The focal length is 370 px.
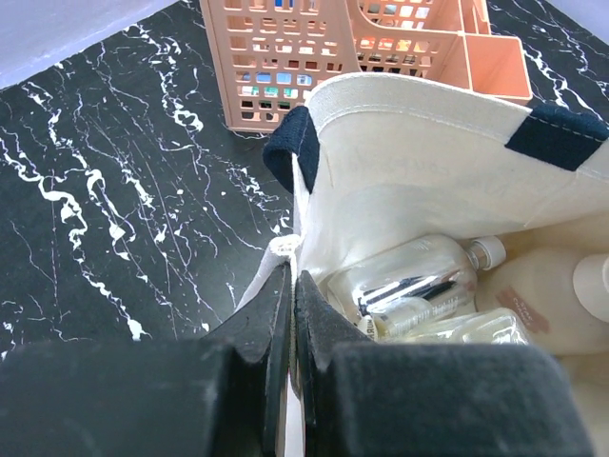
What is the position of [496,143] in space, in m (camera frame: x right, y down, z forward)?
(0.123, -0.054, 0.229)

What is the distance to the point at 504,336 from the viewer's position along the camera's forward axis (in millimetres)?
216

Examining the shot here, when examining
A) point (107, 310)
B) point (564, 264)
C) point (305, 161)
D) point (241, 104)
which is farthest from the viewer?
point (241, 104)

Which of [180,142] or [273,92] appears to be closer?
[273,92]

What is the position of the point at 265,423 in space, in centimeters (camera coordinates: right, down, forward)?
(-0.5, 3.1, 6.0)

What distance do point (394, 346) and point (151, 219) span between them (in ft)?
1.347

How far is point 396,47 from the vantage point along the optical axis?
16.65 inches

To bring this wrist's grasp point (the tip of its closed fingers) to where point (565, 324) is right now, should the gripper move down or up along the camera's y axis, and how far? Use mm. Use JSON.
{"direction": "down", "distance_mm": 53}

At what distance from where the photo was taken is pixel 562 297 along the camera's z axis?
0.285 m

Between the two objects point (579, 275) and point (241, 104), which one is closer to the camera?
point (579, 275)

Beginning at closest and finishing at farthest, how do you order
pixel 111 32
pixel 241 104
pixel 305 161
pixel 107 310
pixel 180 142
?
pixel 305 161 → pixel 107 310 → pixel 241 104 → pixel 180 142 → pixel 111 32

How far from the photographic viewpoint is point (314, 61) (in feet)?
1.138

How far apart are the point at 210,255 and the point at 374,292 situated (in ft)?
0.582

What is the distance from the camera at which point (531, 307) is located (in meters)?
0.307

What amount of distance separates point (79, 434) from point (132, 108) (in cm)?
49.7

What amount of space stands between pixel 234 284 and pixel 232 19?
24.4 cm

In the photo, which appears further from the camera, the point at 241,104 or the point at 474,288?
the point at 241,104

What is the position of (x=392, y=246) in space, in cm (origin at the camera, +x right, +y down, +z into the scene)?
(8.7, 1.4, 34.0)

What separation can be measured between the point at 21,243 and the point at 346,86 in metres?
0.382

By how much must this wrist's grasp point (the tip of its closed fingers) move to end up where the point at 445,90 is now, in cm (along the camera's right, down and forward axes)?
(8.6, -9.8, 6.0)

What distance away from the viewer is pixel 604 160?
0.711 ft

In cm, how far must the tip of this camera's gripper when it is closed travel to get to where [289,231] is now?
25.9

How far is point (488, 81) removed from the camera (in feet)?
1.493

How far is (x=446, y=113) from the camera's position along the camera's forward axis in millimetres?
222

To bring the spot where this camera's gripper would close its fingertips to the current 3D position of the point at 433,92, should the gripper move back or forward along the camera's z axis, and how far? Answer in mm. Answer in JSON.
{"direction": "forward", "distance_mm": 64}

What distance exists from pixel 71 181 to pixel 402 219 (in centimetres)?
36.4

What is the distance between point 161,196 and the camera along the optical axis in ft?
1.368
